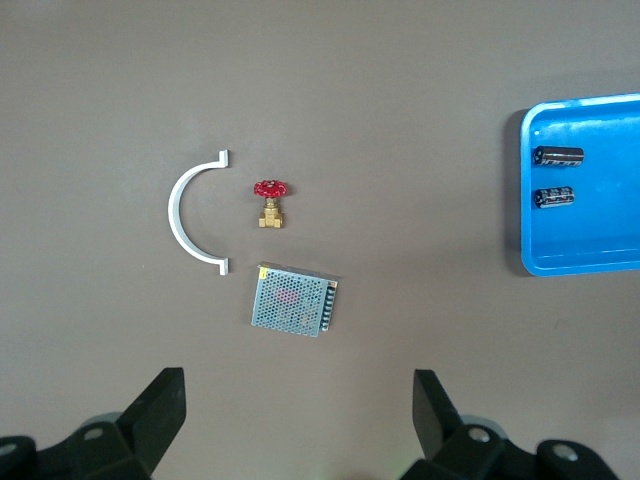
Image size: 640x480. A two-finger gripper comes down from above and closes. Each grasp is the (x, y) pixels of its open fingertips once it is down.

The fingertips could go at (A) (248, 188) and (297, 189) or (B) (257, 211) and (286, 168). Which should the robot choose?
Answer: A

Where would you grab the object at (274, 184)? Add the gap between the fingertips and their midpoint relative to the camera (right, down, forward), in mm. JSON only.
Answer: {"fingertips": [[248, 177], [295, 202]], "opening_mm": 83, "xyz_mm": [-81, -86, 613]}

